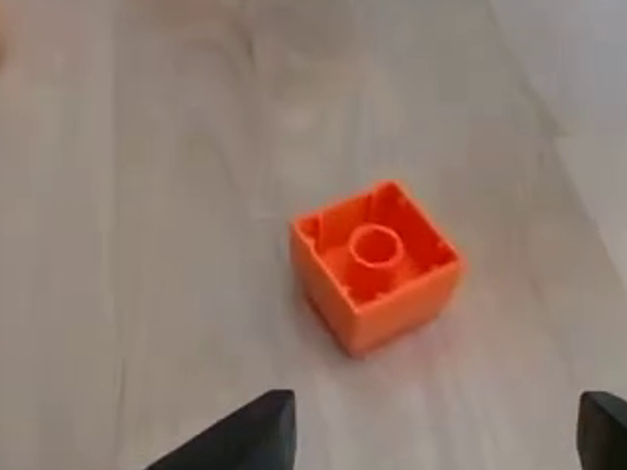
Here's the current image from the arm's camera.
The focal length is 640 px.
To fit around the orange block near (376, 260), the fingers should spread 3.6 centimetres.
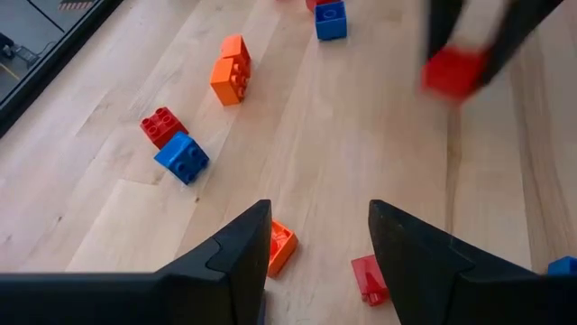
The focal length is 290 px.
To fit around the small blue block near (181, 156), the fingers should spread 3.5 centimetres.
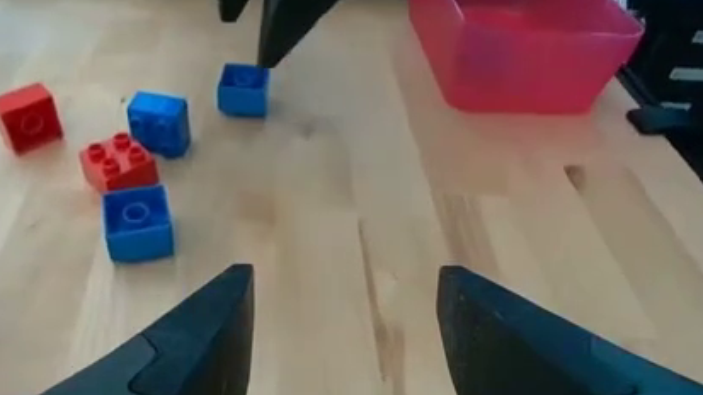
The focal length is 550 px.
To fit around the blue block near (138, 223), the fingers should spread 3.2 centimetres.
